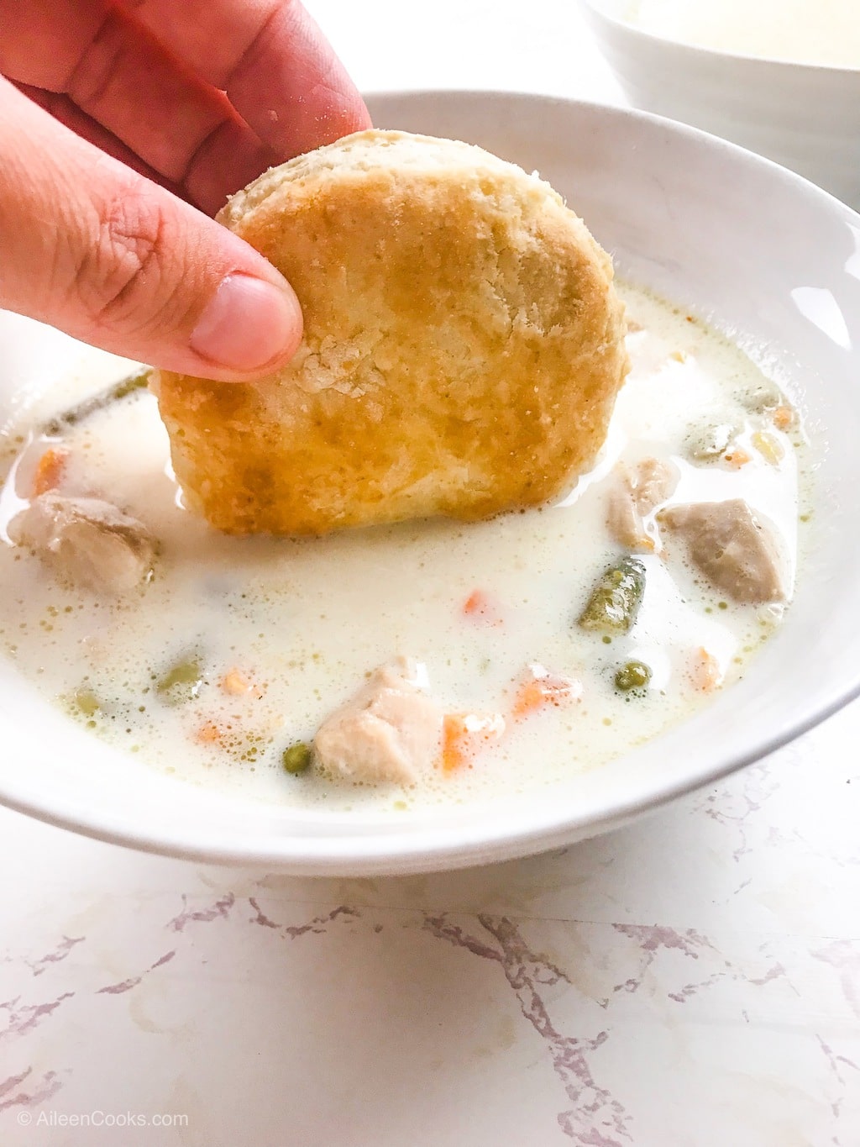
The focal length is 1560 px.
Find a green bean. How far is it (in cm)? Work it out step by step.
Position in the image: (99, 402)
Edges: (44, 431), (151, 371)
Span in pixels = sqrt((151 - 44)**2 + (431 - 371)**2) = 123 px
Real span ~ 2.1 cm
Distance from the camera = focal length * real span / span in pixels = 1560 * 2.1 / 123 = 26.6 cm
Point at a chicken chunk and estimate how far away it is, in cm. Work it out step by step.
Position in the image: (86, 541)
Edges: (18, 514), (151, 568)
Span in pixels = sqrt((151 - 18)**2 + (568 - 514)**2) = 144 px
Real span ~ 2.2 cm
Distance from the camera = focal length * real span / span in pixels = 1560 * 2.2 / 144 = 23.8 cm
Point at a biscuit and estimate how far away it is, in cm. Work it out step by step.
Position in the image: (408, 346)
Edges: (188, 502), (580, 223)
Span in pixels = sqrt((580 - 188)**2 + (502 - 223)**2) = 481 px
Real span ~ 7.0 cm
Distance from the camera = focal length * real span / span in pixels = 1560 * 7.0 / 481 = 22.7 cm
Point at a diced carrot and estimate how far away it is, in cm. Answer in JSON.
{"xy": [543, 691], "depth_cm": 22.0}
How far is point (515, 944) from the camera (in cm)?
20.7
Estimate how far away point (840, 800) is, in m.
0.22
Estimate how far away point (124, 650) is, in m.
0.23
